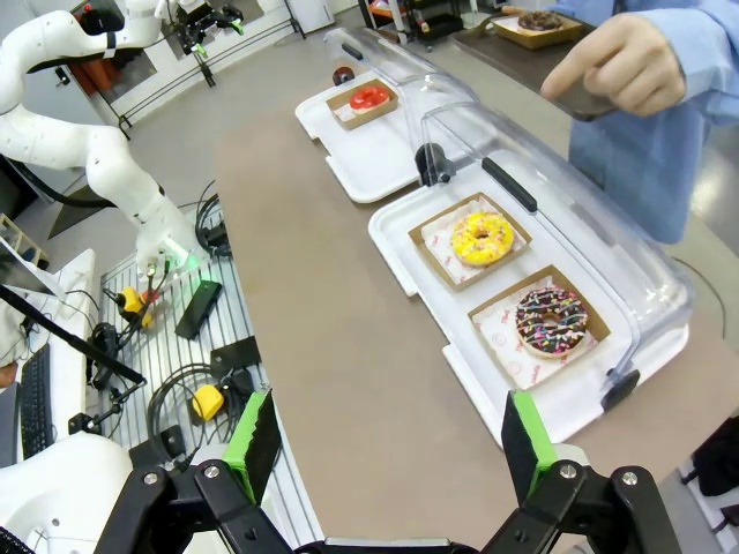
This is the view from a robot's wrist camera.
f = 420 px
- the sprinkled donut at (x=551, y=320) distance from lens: 49.2 centimeters
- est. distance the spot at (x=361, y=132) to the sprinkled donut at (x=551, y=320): 58.6 centimeters
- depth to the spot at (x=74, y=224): 294.9 centimeters
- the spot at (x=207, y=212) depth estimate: 106.7 centimeters
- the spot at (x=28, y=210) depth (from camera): 369.8 centimeters
